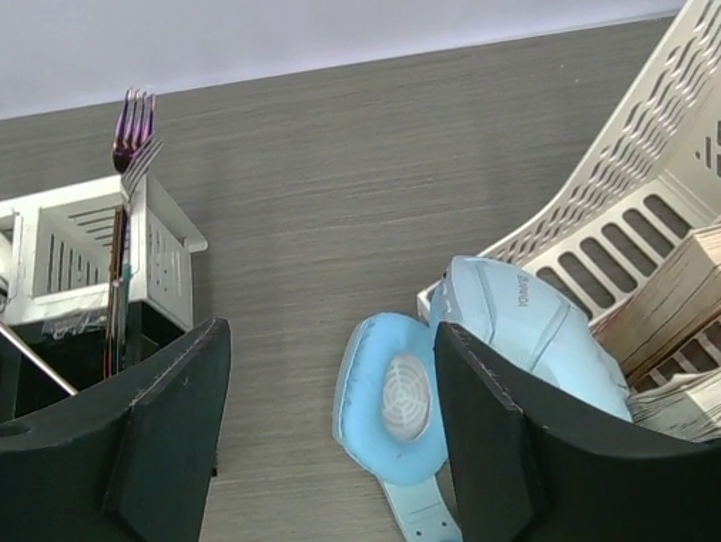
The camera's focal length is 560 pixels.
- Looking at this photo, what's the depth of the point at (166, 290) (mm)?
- Around 419 mm.
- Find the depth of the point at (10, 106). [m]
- It's roughly 0.626 m from the lens.
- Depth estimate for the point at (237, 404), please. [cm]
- Looks like 46.5 cm.
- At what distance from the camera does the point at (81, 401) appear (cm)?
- Estimated at 8.9 cm.
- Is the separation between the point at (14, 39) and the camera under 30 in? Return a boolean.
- true
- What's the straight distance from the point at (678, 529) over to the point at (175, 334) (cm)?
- About 40.7 cm.
